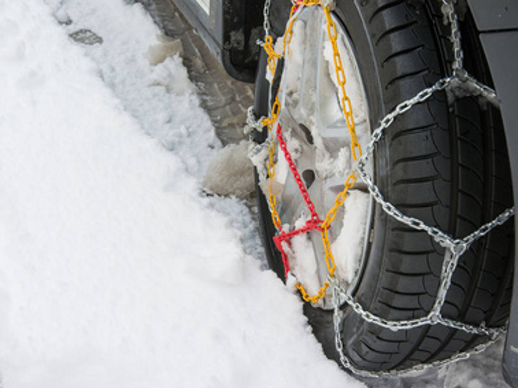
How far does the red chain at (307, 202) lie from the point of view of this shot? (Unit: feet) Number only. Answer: 4.0
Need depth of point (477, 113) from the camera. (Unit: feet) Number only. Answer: 3.2
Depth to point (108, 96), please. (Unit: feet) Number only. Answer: 5.1
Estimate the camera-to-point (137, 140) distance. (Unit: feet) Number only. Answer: 4.9
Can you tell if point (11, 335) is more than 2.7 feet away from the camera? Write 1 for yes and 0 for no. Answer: 1
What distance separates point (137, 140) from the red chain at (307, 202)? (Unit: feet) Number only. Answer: 1.3
